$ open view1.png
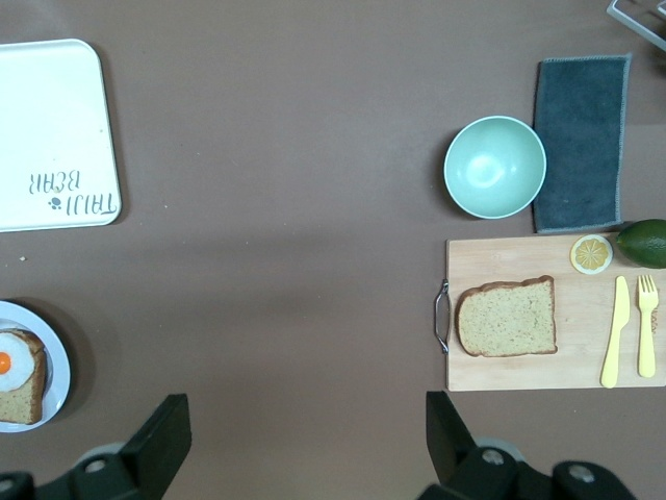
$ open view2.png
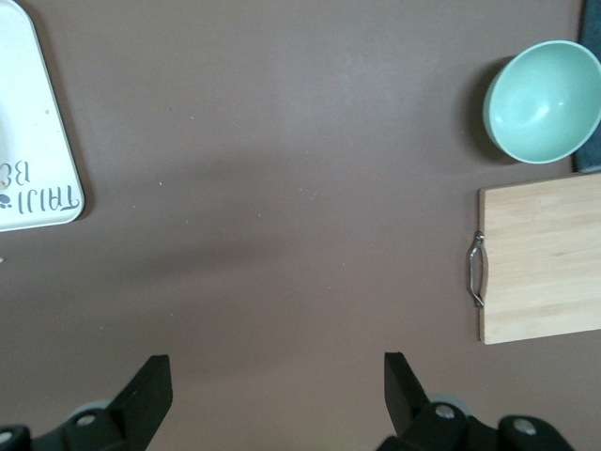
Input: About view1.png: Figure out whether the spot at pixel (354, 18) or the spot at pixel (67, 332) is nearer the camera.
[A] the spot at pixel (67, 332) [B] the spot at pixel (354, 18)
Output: [B]
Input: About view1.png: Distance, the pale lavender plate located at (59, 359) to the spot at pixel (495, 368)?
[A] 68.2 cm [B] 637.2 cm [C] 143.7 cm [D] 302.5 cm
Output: [A]
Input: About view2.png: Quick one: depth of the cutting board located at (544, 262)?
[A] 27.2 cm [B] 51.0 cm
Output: [B]
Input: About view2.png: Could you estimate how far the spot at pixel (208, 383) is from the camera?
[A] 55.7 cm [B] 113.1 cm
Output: [A]
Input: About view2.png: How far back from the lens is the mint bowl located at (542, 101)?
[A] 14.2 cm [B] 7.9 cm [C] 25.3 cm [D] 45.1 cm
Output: [D]
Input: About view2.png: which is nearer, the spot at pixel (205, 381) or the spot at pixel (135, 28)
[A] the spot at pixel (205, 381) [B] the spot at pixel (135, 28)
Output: [B]
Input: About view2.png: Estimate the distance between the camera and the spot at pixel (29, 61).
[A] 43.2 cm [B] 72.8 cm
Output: [A]
